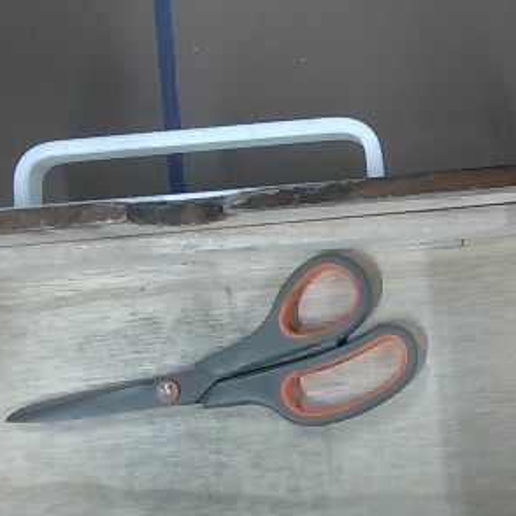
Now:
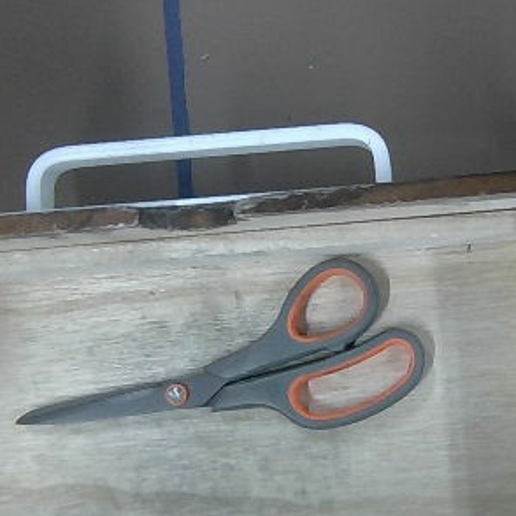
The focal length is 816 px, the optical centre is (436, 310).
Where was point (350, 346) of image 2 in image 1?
[342, 342]
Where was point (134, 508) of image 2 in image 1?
[125, 505]
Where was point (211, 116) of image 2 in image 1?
[202, 110]
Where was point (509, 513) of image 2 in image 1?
[504, 509]
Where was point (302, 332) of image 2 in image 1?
[294, 328]
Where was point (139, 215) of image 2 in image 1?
[127, 210]
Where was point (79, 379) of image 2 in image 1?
[70, 377]
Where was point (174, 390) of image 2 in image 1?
[165, 387]
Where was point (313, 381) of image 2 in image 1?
[305, 378]
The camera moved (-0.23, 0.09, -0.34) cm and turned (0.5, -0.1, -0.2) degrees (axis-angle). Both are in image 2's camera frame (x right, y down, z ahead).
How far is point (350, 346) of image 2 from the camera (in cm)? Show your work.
Same point in image 1: (342, 342)
Lens distortion: small
With the camera's turn undone = (342, 342) rotated by (-0.5, 0.1, 0.2) degrees = (343, 349)
Shift in x = 343 - 350 = -7 px, too small to triangulate
Estimated depth ≈ 39.2 cm
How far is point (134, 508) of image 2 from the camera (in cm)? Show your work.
Same point in image 1: (125, 505)
Lens distortion: small
With the camera's turn undone = (125, 505) rotated by (-0.5, 0.1, 0.2) degrees = (125, 511)
Shift in x = 125 - 134 = -9 px, too small to triangulate
Estimated depth ≈ 39.3 cm
